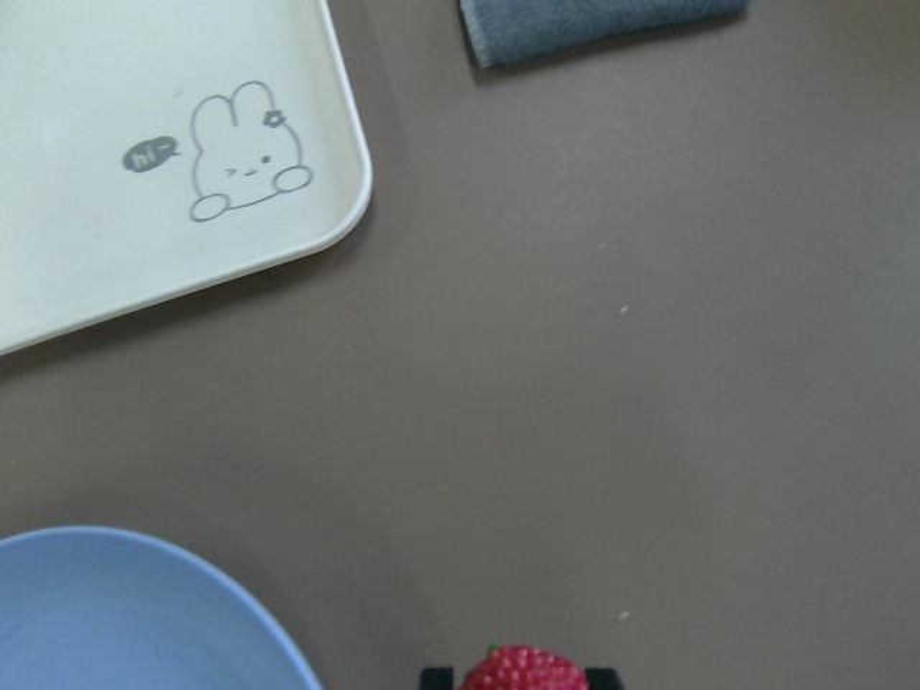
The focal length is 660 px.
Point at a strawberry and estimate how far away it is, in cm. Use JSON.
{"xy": [519, 667], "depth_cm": 14.1}
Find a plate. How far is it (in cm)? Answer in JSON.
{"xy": [187, 147], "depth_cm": 31.8}
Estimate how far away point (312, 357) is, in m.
0.286
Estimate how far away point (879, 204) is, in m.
0.262
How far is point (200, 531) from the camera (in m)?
0.276
